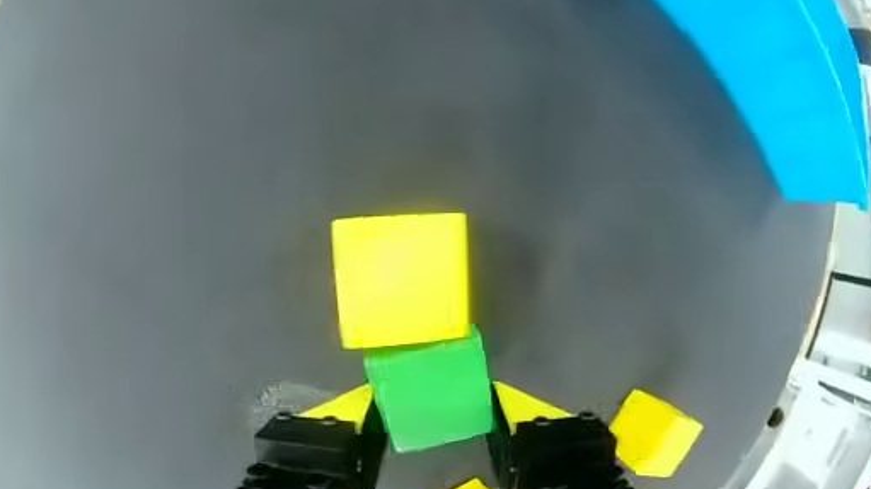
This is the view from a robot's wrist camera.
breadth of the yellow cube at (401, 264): 0.030 metres
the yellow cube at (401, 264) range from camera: 0.080 metres
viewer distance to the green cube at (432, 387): 0.087 metres
